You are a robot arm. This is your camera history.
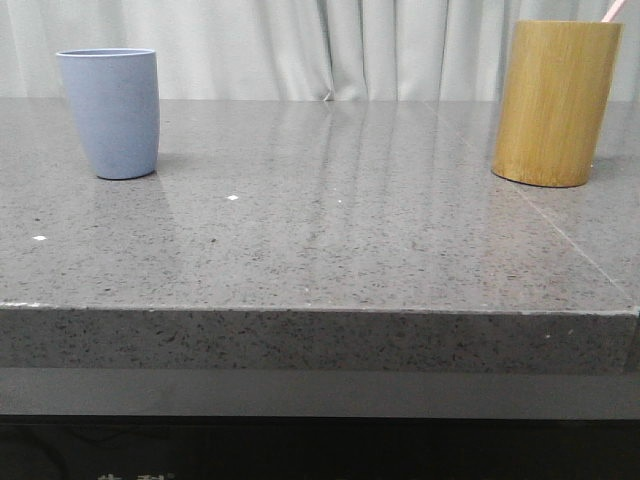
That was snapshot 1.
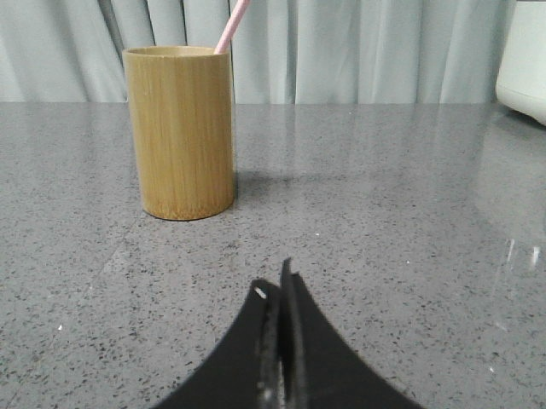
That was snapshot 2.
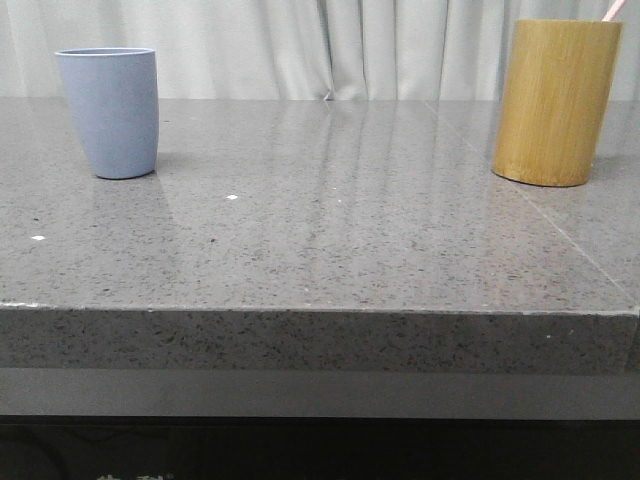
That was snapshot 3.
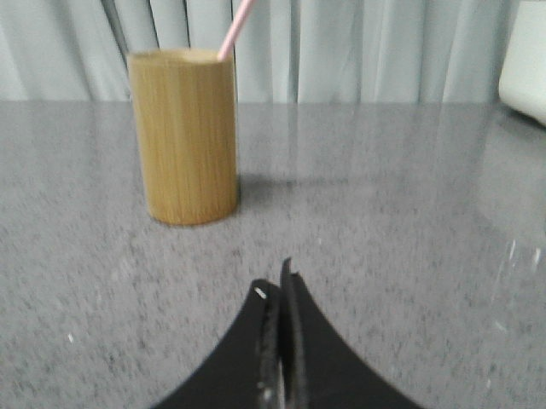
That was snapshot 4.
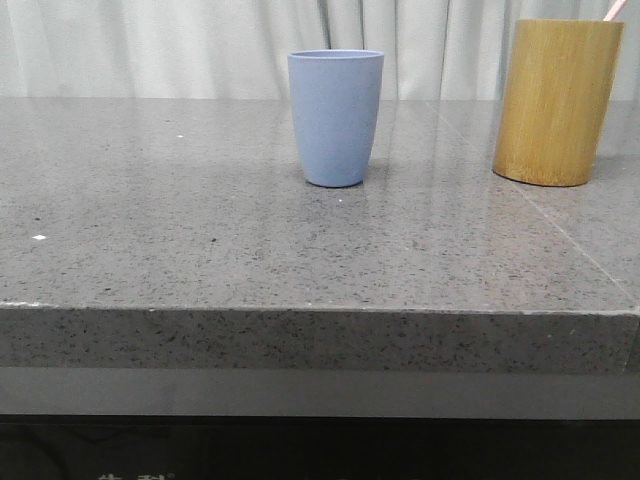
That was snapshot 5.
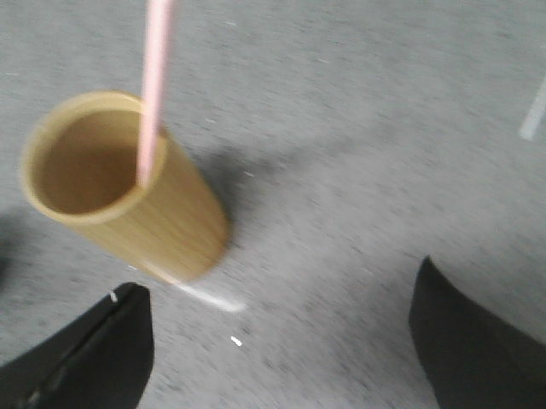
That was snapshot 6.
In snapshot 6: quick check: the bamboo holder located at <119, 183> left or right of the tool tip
left
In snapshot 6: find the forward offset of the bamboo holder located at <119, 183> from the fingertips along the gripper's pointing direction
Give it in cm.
18.2 cm
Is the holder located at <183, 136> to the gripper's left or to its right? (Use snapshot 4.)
left
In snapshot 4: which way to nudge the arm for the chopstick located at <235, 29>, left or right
left
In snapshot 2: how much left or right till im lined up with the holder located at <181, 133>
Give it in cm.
7.1 cm to the left
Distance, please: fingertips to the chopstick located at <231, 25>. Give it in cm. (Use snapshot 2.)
26.5 cm
